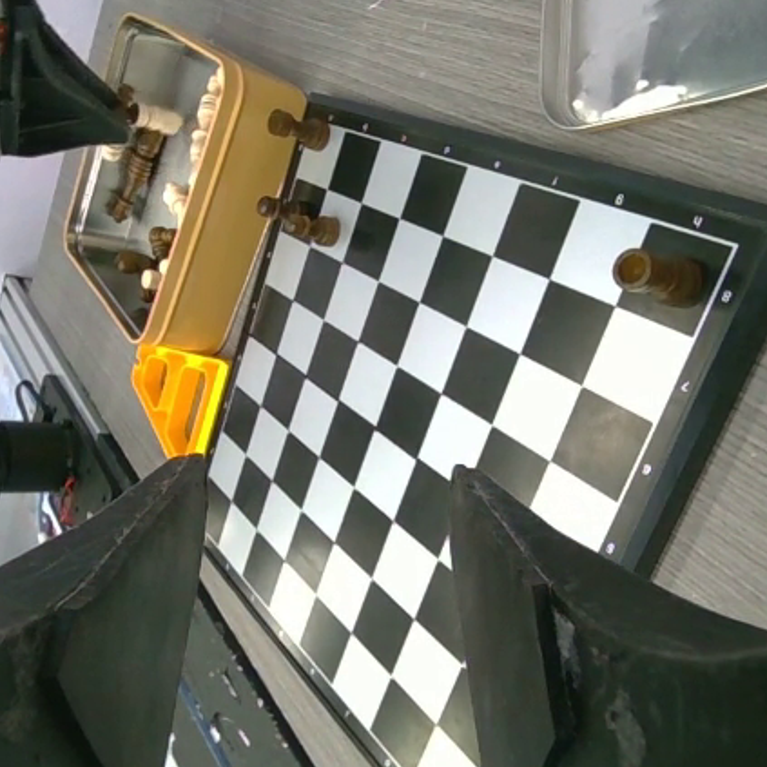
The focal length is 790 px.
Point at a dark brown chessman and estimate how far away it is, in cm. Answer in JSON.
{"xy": [651, 274], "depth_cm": 24.5}
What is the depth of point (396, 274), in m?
0.376
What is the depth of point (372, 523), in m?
0.376
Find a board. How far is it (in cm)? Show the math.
Location: (454, 343)
Opposite edges: (379, 764), (566, 156)
Size in pixels = sqrt((566 - 379)^2 + (764 - 156)^2) = 636 px
Actual size: about 28.1 cm
Depth = focal length * actual size / size in pixels = 790 * 28.1 / 636 = 34.9 cm
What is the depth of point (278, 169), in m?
0.477
